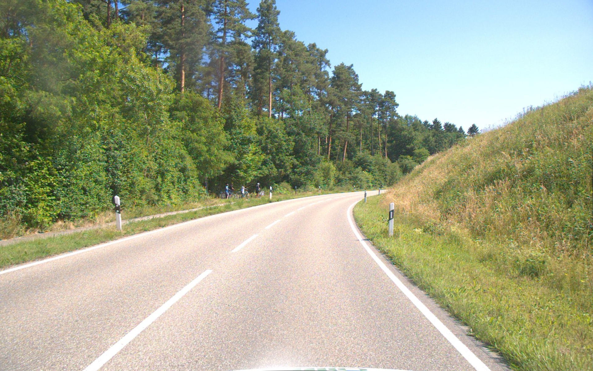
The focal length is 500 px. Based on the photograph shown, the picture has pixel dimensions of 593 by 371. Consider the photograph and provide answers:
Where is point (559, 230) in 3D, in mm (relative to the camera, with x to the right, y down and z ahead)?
(4602, 810, 8880)

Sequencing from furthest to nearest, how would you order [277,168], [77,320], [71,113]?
[277,168]
[71,113]
[77,320]

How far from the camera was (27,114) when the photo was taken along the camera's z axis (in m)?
13.9

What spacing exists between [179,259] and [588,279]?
22.6 feet

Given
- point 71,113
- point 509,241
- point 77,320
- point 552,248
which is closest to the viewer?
point 77,320

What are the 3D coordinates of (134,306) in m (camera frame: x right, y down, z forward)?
(-2.03, 1.44, 6.09)

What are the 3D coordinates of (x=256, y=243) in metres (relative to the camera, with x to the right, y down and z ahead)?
(-1.11, 1.45, 12.49)

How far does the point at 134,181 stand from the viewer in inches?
979

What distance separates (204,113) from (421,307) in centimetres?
3783

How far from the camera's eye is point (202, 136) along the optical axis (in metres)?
40.6

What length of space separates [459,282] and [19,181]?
13864mm

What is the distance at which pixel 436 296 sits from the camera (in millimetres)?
6922

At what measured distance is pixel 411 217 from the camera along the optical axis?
19366 millimetres

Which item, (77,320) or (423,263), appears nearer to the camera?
(77,320)

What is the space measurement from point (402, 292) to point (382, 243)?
5269 millimetres

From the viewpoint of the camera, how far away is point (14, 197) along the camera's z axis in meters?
15.3

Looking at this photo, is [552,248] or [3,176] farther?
[3,176]

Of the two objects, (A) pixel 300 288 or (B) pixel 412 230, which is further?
(B) pixel 412 230

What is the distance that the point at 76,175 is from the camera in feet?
61.5

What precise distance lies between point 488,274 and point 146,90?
22031mm

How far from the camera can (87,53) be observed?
667 inches

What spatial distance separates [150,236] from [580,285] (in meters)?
10.5

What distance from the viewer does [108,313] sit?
5679mm
